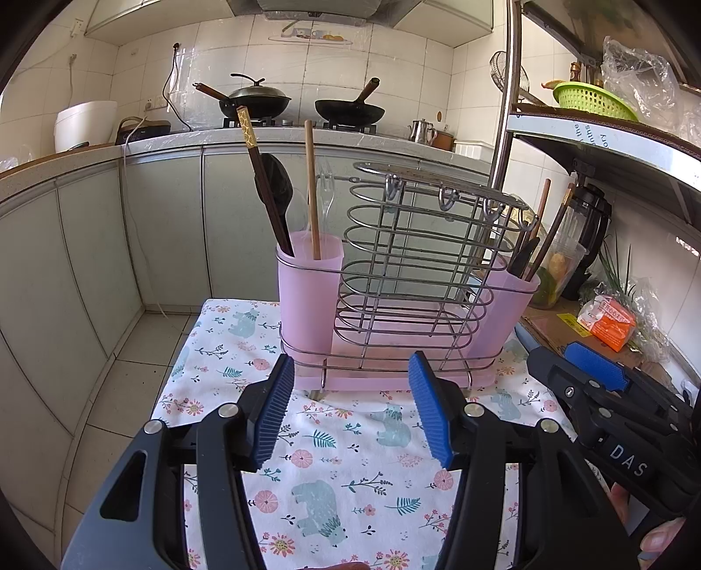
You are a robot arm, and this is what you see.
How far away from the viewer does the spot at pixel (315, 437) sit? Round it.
24 centimeters
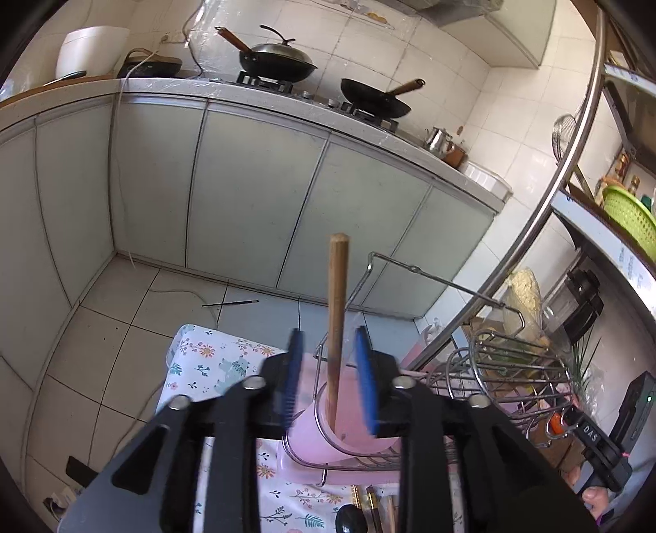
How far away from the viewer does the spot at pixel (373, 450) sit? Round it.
13 centimeters
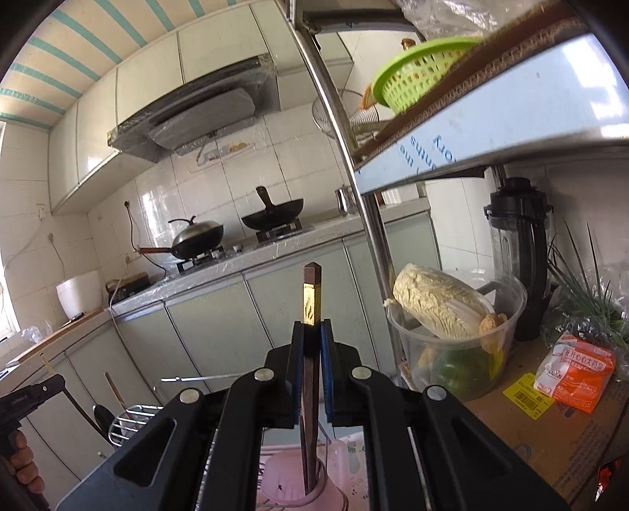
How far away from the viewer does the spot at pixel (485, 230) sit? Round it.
58 centimeters
